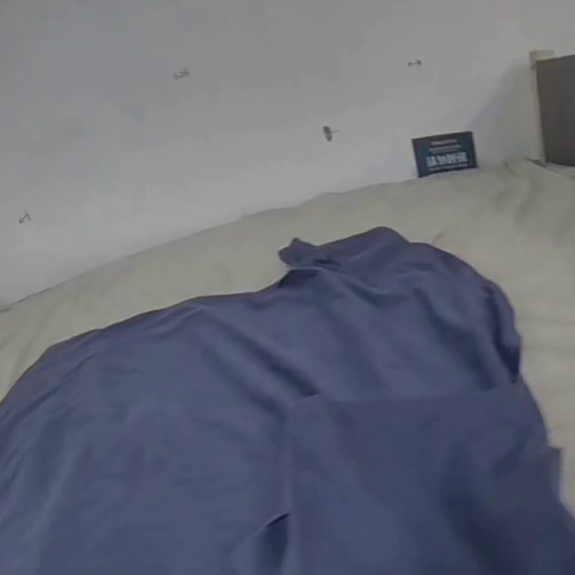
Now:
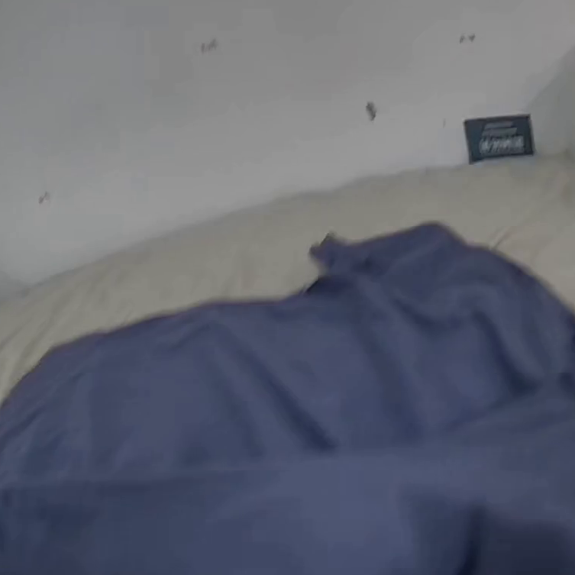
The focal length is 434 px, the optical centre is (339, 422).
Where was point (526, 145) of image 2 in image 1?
[469, 159]
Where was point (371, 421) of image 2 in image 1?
[335, 365]
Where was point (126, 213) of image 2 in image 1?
[102, 232]
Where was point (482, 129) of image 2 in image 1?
[428, 146]
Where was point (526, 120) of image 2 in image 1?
[469, 136]
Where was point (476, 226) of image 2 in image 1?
[418, 228]
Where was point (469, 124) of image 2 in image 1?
[416, 143]
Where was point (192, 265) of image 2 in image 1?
[172, 274]
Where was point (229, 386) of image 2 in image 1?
[220, 355]
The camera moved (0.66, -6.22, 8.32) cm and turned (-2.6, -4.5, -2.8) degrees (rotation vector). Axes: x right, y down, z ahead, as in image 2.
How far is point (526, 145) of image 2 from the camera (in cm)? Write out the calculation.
Match in image 1: (469, 159)
Lens distortion: too large to triangulate
Estimated depth: about 90.0 cm
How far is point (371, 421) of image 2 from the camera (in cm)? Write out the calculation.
Match in image 1: (335, 365)
Lens distortion: small
With the camera's turn undone = (335, 365) rotated by (2.6, 4.5, 2.8) degrees = (373, 345)
Disparity in y = 345 - 421 = -76 px
Pixels from centre = 345 - 422 = -77 px
Depth = (focal length * move down - pixels from centre * move ahead) / disparity = (434 * (-6.22) - (-77) * 8.32) / (-76) = (-2699.48 - (-640.64)) / (-76) = -2058.84 / (-76) = 27.1 cm
